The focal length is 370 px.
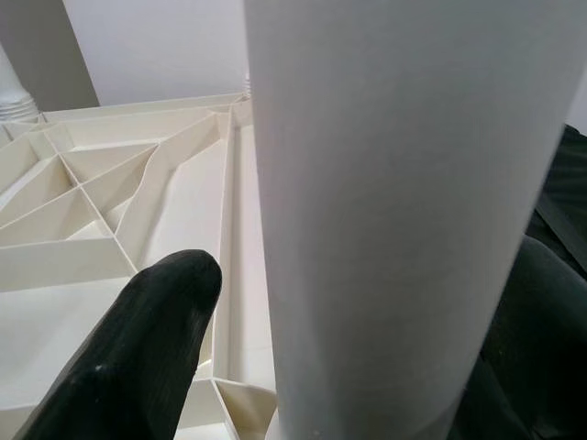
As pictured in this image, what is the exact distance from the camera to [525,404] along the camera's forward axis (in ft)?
0.20

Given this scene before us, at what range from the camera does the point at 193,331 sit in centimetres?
8.2

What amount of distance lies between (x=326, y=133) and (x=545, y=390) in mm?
54

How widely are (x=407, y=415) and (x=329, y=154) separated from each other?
1.78 inches

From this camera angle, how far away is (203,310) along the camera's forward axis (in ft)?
0.28

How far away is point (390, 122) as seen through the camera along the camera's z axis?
0.126ft

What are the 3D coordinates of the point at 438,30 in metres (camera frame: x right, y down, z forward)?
(0.014, -0.017, 0.035)

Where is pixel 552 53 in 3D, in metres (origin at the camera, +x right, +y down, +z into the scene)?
(0.027, -0.017, 0.039)

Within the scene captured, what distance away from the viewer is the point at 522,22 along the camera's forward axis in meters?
0.04

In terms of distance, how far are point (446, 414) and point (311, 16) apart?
0.214 feet

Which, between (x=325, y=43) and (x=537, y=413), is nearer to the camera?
(x=325, y=43)

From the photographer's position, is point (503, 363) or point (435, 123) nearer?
point (435, 123)

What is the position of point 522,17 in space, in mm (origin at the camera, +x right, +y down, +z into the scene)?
(22, -19, 35)

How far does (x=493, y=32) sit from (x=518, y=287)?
4.6 centimetres

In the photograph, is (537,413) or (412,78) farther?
(537,413)

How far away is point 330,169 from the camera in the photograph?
4.3 cm

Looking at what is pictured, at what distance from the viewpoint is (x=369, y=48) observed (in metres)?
0.04

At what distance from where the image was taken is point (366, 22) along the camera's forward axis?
0.04 meters

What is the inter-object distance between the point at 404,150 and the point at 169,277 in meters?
0.05

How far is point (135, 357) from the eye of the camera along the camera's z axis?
6.0cm
